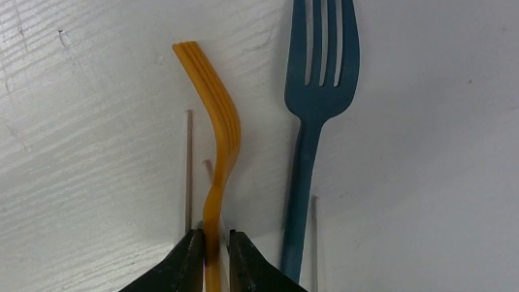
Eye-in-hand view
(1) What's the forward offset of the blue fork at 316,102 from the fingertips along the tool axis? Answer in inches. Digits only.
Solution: 1.1
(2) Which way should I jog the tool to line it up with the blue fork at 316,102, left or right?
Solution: right
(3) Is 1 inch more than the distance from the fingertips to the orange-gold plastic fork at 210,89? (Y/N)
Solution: N
